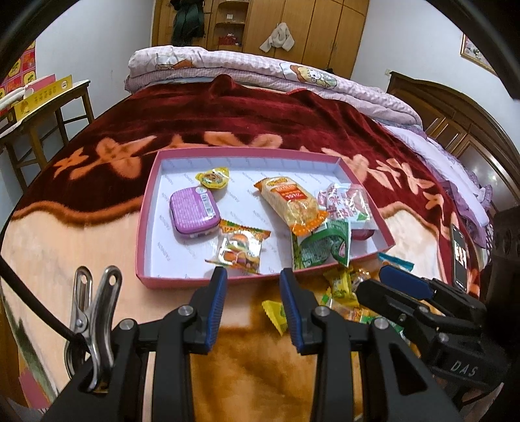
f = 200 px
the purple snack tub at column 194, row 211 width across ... 1.9 inches
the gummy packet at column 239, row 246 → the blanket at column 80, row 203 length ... 9.1 inches
